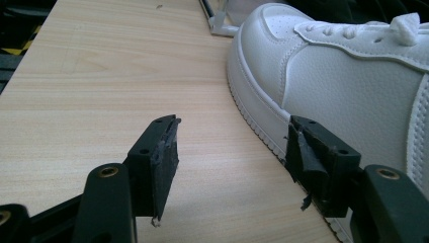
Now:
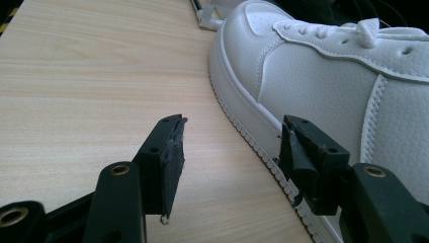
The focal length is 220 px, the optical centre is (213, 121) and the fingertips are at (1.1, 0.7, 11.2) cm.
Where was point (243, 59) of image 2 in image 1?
[263, 64]
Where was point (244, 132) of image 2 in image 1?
[267, 140]
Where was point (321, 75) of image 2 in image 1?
[352, 77]
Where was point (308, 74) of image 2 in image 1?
[336, 77]
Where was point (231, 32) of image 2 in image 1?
[249, 37]
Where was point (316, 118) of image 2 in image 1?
[349, 125]
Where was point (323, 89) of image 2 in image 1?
[355, 93]
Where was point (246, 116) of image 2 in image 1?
[269, 124]
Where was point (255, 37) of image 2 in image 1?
[275, 41]
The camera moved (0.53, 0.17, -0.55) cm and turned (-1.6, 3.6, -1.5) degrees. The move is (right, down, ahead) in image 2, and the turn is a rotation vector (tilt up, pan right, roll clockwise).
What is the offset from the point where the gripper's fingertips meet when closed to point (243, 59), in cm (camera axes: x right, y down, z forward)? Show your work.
In image 1: (263, 64)
Lens distortion: small
Without the rotation = (263, 64) rotated by (1.6, -3.6, 1.5) degrees = (251, 59)
Parallax in x = 251 - 243 = 8 px, too small to triangulate
Estimated depth ≈ 16.5 cm
Right of the camera = (x - centre x) · depth / focal length = (243 - 213) · 16.5 / 220 = 2.2 cm
Down from the camera = (y - centre y) · depth / focal length = (59 - 121) · 16.5 / 220 = -4.7 cm
Offset = (right, down, depth) - fingertips = (2.2, -4.7, 16.5) - (1.1, 0.7, 11.2) = (1.1, -5.4, 5.3) cm
Would closing now pinch that exact spot? no
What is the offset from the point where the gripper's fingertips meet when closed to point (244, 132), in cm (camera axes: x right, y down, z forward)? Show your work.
In image 1: (267, 140)
Lens distortion: small
Without the rotation = (267, 140) rotated by (1.6, -3.6, 1.5) degrees = (252, 135)
Parallax in x = 252 - 244 = 8 px, too small to triangulate
Estimated depth ≈ 16.5 cm
Right of the camera = (x - centre x) · depth / focal length = (244 - 213) · 16.5 / 220 = 2.3 cm
Down from the camera = (y - centre y) · depth / focal length = (132 - 121) · 16.5 / 220 = 0.8 cm
Offset = (right, down, depth) - fingertips = (2.3, 0.8, 16.5) - (1.1, 0.7, 11.2) = (1.2, 0.1, 5.3) cm
Would closing now pinch that exact spot? no
